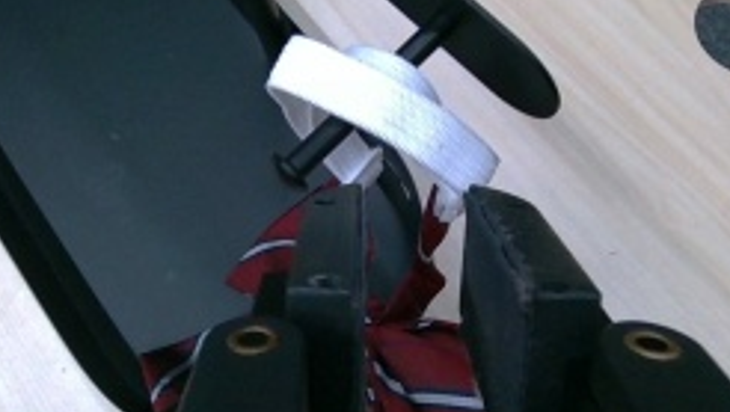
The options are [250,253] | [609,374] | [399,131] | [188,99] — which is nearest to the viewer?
[609,374]

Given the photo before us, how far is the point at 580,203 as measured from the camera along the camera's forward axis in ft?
0.960

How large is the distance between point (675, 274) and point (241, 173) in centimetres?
19.7

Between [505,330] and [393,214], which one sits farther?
[393,214]

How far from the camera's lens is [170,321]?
0.283m

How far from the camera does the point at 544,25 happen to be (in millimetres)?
314

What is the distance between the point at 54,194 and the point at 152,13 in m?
0.101

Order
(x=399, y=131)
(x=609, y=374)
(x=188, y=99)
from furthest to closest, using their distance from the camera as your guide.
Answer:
(x=188, y=99), (x=399, y=131), (x=609, y=374)

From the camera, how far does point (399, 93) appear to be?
110mm

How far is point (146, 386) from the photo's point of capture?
273 mm

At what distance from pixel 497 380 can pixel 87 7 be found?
0.308m

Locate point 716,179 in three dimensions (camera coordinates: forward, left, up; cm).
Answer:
(29.4, -15.8, 1.2)

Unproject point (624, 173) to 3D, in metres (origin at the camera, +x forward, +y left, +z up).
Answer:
(0.295, -0.118, 0.015)

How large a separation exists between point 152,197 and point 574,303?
25.5cm

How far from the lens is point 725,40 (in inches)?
12.38

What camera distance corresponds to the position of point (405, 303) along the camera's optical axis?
23.5cm

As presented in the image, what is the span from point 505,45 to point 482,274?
0.040 m

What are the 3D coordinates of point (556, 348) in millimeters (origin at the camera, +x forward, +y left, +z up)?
(73, -21, -16)

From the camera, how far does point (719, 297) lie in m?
0.281

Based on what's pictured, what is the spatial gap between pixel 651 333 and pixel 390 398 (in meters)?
0.171

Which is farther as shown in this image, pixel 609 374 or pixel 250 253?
pixel 250 253

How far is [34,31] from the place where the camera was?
12.49 inches

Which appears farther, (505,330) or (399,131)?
(399,131)
